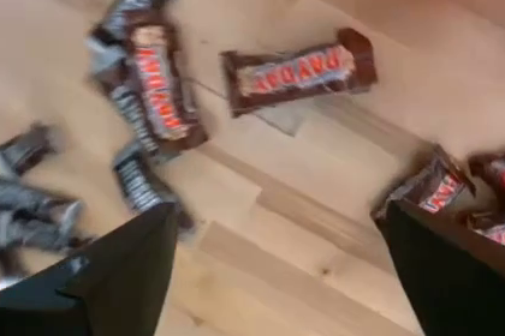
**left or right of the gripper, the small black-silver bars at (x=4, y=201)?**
left

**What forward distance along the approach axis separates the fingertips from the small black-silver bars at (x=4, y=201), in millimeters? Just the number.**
184

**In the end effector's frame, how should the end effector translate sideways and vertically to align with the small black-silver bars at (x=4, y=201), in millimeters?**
214 to the left / 89 down

